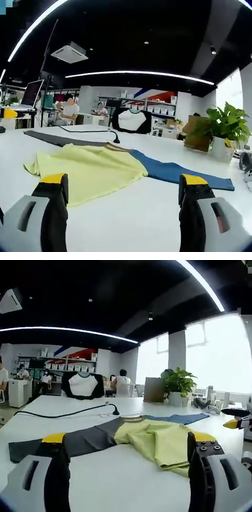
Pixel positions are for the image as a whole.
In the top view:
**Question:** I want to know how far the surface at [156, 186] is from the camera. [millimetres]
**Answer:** roughly 236 mm

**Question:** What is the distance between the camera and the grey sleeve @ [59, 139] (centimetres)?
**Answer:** roughly 46.8 cm

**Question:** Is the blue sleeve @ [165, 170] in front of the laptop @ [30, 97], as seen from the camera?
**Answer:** yes

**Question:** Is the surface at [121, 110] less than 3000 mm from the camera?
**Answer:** yes

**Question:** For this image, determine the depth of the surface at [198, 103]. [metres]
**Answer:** roughly 4.444 m

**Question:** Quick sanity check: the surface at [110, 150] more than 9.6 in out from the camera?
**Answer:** yes

